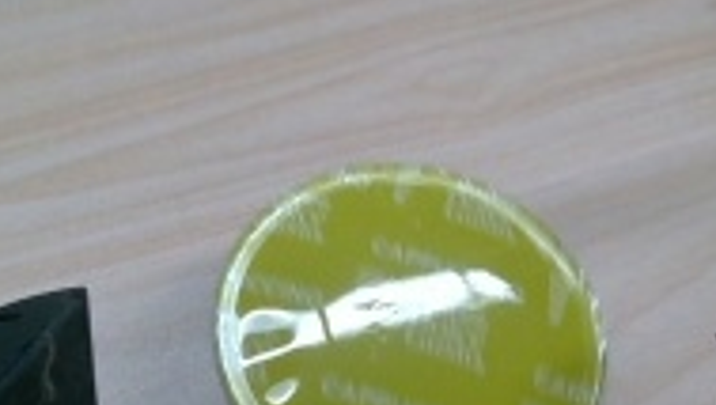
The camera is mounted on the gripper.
Pixel (695, 164) appears at a camera distance of 18 cm.
The z-distance from the camera to pixel (66, 274) is 14 cm.
Ranking pixel (89, 176) and pixel (471, 259) by depth, the farther comes out as pixel (89, 176).
Pixel (236, 39) lies at roughly 18 cm from the camera.
